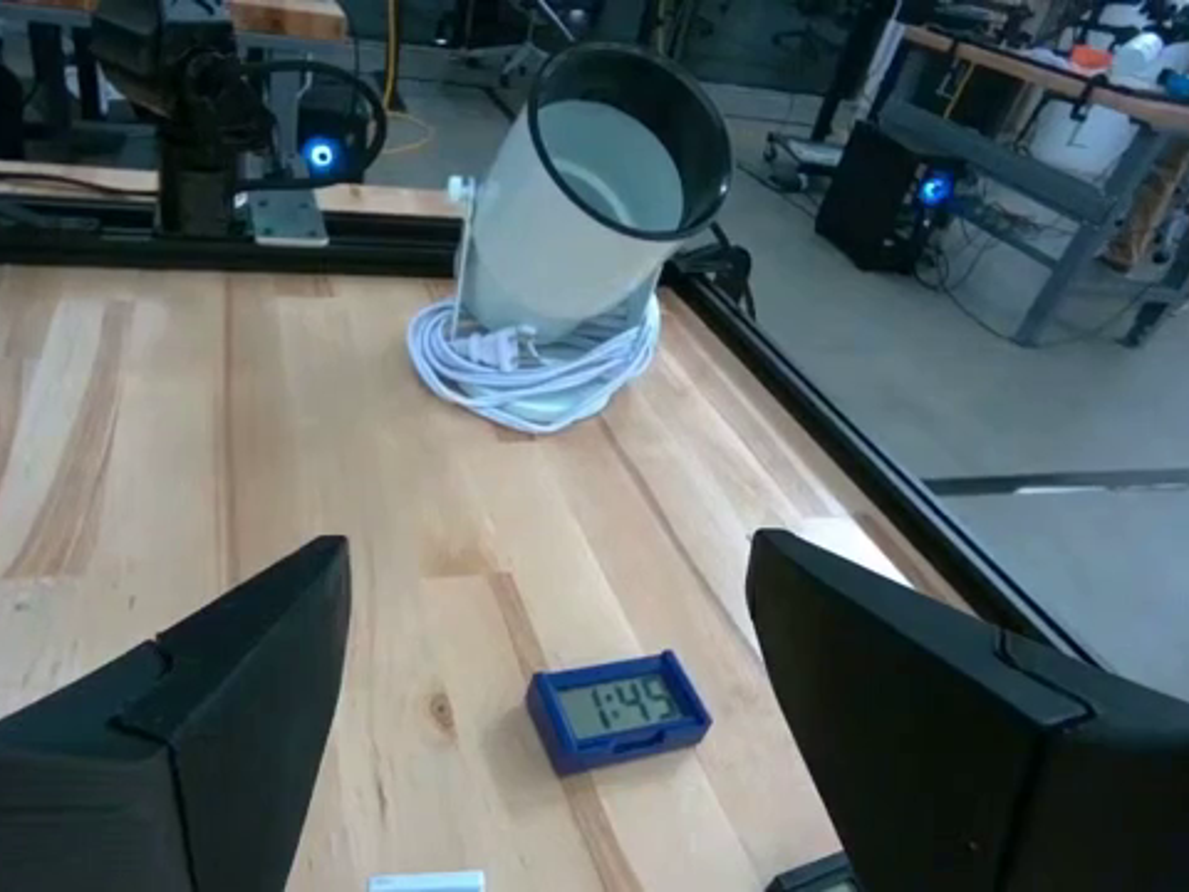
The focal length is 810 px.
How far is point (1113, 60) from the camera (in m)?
2.72
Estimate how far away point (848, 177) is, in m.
3.32
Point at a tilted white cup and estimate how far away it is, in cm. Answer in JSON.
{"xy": [590, 211], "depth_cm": 36.4}
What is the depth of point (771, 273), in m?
3.10
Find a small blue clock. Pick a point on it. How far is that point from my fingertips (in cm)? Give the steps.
Where the fingertips would meet: at (571, 578), depth: about 10.9 cm
Small blue clock: at (620, 709), depth: about 30.5 cm
Ahead = object depth - fingertip depth = 30.5 - 10.9 = 19.6 cm
Right of the fingertips: about 3.7 cm
Down from the fingertips: about 8.3 cm
Straight-line distance = sqrt(ahead^2 + right^2 + down^2) = sqrt(19.6^2 + 3.7^2 + 8.3^2) = 21.6 cm
